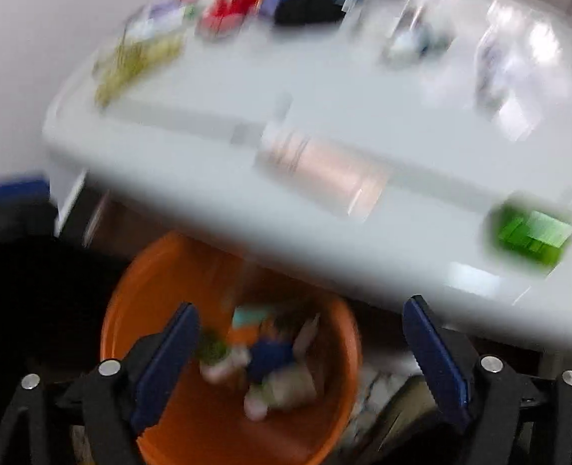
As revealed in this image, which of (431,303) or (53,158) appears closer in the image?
(431,303)

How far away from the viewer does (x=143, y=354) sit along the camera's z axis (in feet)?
0.263

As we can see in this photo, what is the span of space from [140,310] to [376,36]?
346 millimetres

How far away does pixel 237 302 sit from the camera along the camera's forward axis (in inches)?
17.59

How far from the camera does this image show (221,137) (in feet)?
0.681

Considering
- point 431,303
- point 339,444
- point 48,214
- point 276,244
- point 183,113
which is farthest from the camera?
point 339,444

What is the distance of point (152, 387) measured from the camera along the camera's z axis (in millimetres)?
73

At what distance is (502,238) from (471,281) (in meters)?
0.034

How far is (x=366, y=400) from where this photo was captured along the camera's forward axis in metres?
0.394

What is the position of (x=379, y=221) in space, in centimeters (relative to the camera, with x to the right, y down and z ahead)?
(5.1, -0.6, 16.4)

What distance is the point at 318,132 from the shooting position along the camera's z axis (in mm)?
195

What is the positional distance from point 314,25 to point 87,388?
31.3 centimetres

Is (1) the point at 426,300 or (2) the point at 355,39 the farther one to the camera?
(2) the point at 355,39

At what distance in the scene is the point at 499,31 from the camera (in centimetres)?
21.8

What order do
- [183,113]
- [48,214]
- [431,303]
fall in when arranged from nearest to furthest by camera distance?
1. [48,214]
2. [431,303]
3. [183,113]

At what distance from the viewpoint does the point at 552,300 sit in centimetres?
12.3

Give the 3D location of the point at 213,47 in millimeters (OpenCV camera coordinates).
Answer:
(-74, -182, 261)

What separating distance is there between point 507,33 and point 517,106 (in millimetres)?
133

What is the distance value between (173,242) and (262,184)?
12.5 cm

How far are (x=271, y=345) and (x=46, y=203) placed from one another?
1.172ft

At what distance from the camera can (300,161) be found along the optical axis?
177 millimetres

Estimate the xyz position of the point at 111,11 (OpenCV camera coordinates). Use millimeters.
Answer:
(-416, -505, 493)
